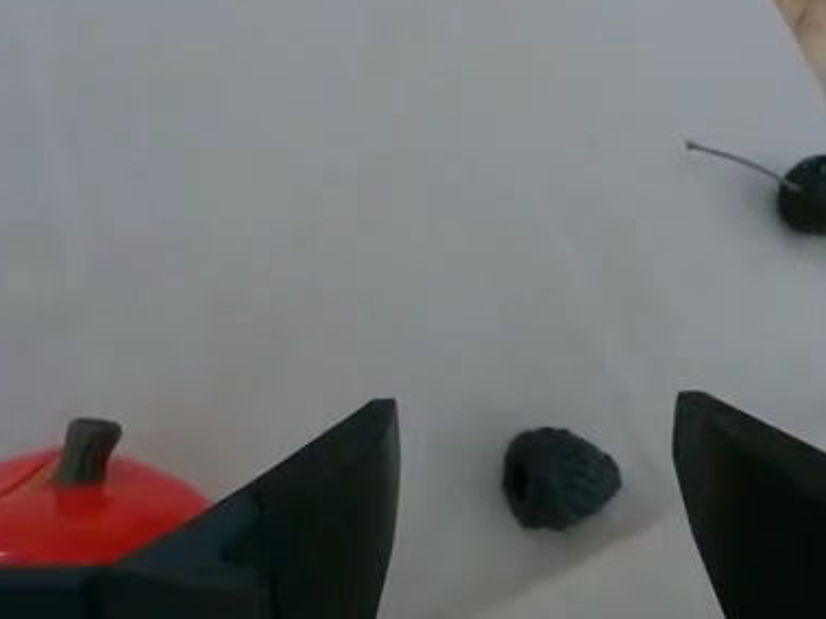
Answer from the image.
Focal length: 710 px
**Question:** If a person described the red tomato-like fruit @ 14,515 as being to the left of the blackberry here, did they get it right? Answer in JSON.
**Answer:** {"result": "yes"}

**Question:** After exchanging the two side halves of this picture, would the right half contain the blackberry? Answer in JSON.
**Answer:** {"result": "no"}

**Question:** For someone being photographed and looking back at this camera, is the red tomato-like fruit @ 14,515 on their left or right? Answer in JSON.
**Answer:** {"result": "right"}

